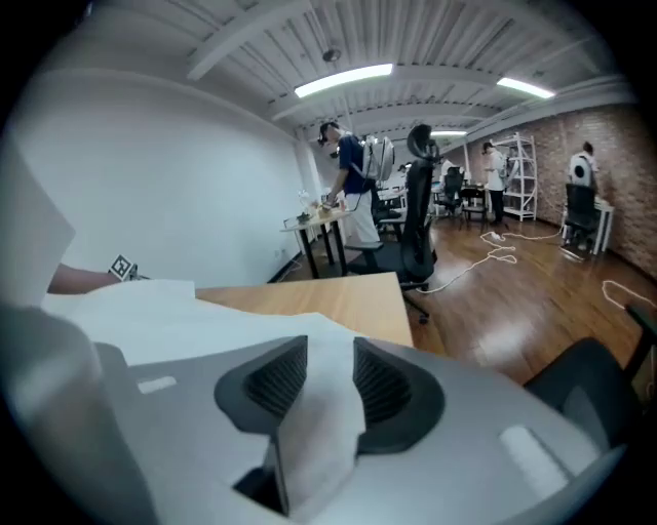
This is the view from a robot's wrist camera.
sensor-to-point column 459, row 268 distance:
4.7 feet.
d(point column 272, row 255, point column 304, row 176):
8.1 feet.
point column 331, row 318 distance from lens:
0.8 feet.
